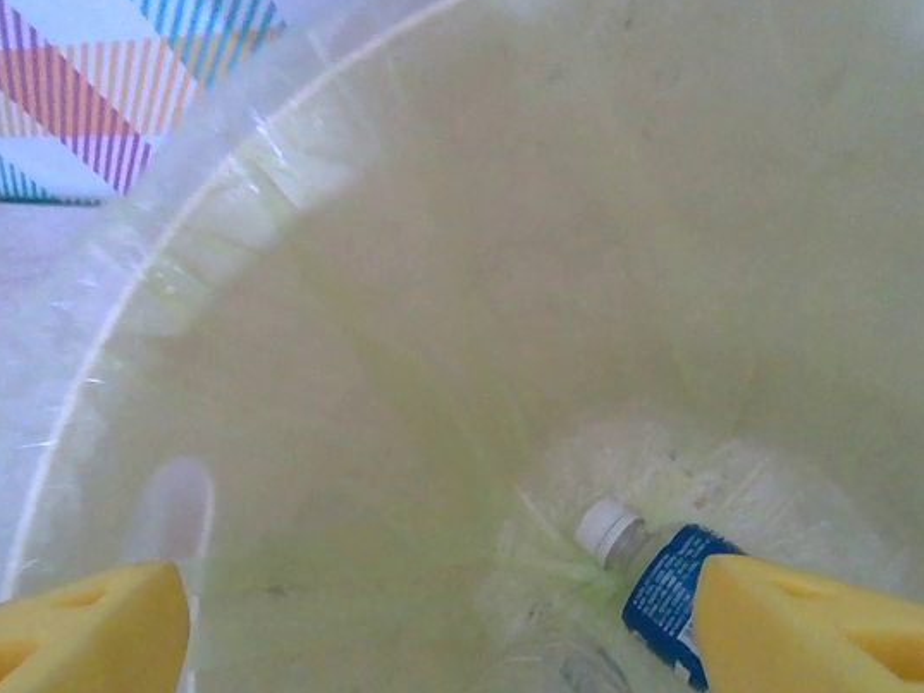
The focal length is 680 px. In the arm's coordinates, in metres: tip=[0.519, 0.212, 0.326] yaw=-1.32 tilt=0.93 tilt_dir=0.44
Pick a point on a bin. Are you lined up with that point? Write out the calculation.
Bin: pixel (401, 269)
Spot straight below the gripper: (579, 642)
Error right in the image ≈ -0.029 m
Error up in the image ≈ 0.100 m
Image right, in the arm's axes = (cos(yaw), sin(yaw)) = (cos(-1.32), sin(-1.32)) = (0.248, -0.969)
Image up, in the arm's axes = (-sin(yaw), cos(yaw)) = (0.969, 0.248)
Move = error right * image right + error up * image up = -0.029 * (0.248, -0.969) + 0.100 * (0.969, 0.248) = (0.090, 0.053) m
Target = tip + move = (0.519, 0.212) + (0.090, 0.053) = (0.609, 0.265) m
Distance to move = sqrt(0.090^2 + 0.053^2) = 0.104 m
Lined up (within 0.02 m)? 0.104 >= 0.02, so no
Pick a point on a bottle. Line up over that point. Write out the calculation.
Bottle: pixel (670, 585)
Spot straight below the gripper: (579, 642)
Error right in the image ≈ 0.046 m
Error up in the image ≈ 0.022 m
Image right, in the arm's axes = (cos(yaw), sin(yaw)) = (cos(-1.32), sin(-1.32)) = (0.248, -0.969)
Image up, in the arm's axes = (-sin(yaw), cos(yaw)) = (0.969, 0.248)
Move = error right * image right + error up * image up = 0.046 * (0.248, -0.969) + 0.022 * (0.969, 0.248) = (0.033, -0.039) m
Target = tip + move = (0.519, 0.212) + (0.033, -0.039) = (0.552, 0.173) m
Distance to move = sqrt(0.033^2 + (-0.039)^2) = 0.051 m
Lined up before moving (within 0.02 m)? 0.051 >= 0.02, so no
